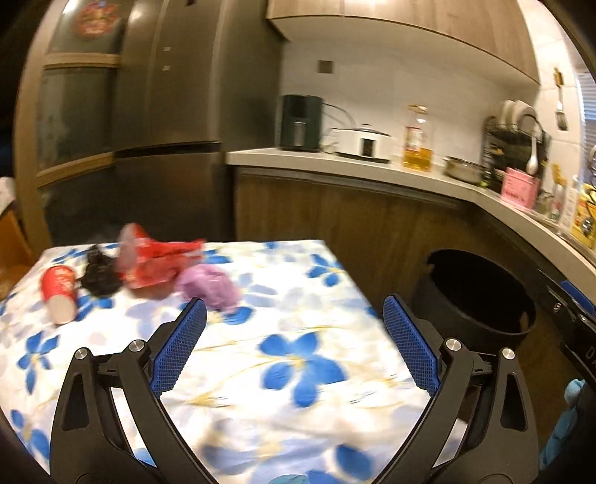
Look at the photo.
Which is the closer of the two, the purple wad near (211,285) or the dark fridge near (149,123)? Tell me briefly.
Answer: Looks like the purple wad.
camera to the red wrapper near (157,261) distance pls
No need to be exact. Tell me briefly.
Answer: 10 in.
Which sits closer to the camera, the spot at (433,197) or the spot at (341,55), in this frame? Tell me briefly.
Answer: That's the spot at (433,197).
